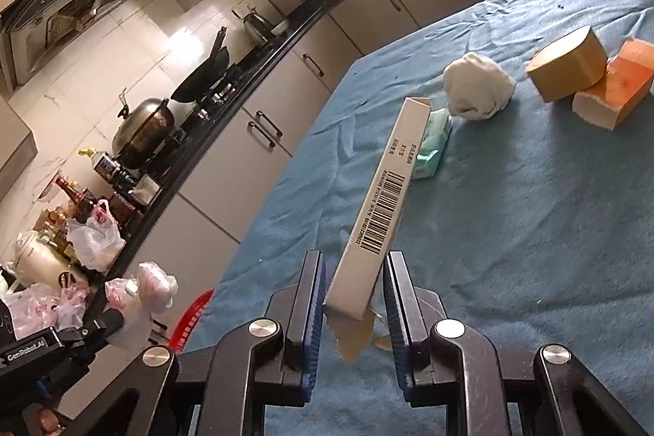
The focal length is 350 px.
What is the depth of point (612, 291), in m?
0.14
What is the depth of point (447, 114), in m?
0.33
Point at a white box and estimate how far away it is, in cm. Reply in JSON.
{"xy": [348, 297], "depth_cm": 11.0}
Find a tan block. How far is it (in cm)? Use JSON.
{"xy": [567, 64], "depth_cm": 21.5}
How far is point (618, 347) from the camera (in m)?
0.12
